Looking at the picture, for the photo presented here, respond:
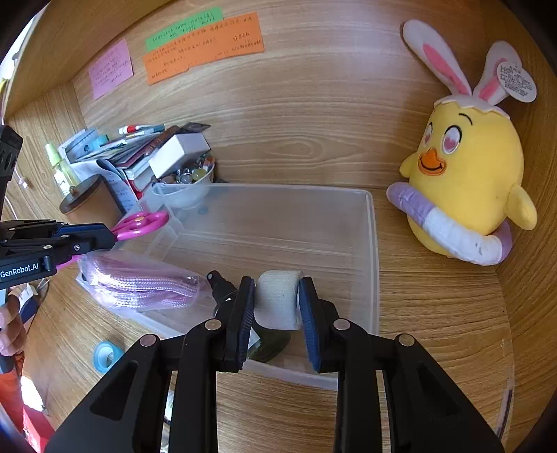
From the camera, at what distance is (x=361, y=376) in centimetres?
4.9

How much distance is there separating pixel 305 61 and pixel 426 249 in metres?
0.28

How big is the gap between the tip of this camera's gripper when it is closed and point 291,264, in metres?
0.10

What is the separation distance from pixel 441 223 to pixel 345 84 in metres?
0.20

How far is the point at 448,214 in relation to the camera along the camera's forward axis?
0.459 feet

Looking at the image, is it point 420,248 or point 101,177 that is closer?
point 420,248

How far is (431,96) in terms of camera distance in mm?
183

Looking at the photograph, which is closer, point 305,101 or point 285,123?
point 305,101

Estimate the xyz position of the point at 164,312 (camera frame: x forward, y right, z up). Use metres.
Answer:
(0.201, -0.119, -0.089)

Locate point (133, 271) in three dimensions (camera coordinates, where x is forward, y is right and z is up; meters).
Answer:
(0.123, -0.097, -0.028)

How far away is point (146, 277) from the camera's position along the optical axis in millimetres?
123

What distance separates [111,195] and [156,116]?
0.16 metres

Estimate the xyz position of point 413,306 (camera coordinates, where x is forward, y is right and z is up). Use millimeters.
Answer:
(167, 134, -73)

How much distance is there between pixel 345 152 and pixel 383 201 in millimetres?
91

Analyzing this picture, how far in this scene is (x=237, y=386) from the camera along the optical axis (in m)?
0.14

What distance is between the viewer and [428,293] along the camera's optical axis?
0.17 meters

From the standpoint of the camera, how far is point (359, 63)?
0.19m

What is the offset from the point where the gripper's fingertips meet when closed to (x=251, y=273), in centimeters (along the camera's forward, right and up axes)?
(9.7, -2.5, -0.8)

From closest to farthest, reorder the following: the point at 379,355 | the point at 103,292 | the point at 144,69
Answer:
the point at 379,355, the point at 103,292, the point at 144,69

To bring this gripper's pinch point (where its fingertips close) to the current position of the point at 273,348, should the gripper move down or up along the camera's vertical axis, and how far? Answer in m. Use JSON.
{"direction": "down", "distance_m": 0.059}

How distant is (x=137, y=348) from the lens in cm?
5.8

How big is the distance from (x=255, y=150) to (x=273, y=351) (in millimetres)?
277

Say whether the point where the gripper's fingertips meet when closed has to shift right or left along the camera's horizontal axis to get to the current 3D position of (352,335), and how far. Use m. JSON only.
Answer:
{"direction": "right", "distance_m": 0.027}

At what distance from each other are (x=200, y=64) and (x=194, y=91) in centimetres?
4.6

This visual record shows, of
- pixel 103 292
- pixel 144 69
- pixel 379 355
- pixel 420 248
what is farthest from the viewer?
pixel 144 69

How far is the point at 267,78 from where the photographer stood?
9.26 inches

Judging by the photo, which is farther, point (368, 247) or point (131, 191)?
point (131, 191)
